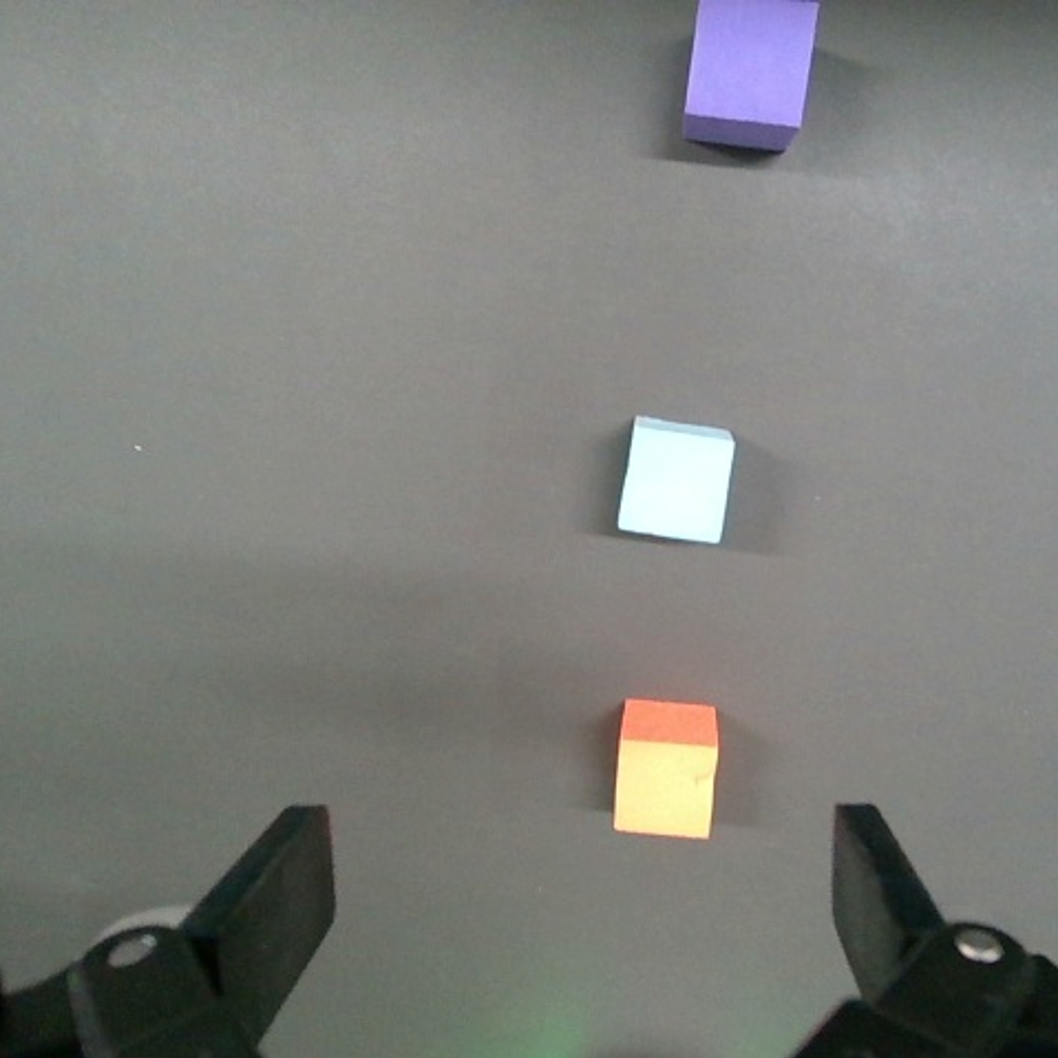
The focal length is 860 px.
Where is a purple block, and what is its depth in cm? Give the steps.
Location: (752, 60)
Edge pixels: (692, 62), (806, 77)
Apparent size = sqrt((806 - 692)^2 + (77 - 62)^2) = 115 px
Physical size: about 6.0 cm
Distance from the camera = focal length * physical size / apparent size = 860 * 6.0 / 115 = 44.9 cm
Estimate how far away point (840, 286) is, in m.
0.512
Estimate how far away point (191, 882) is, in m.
0.630
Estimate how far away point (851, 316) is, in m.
0.516
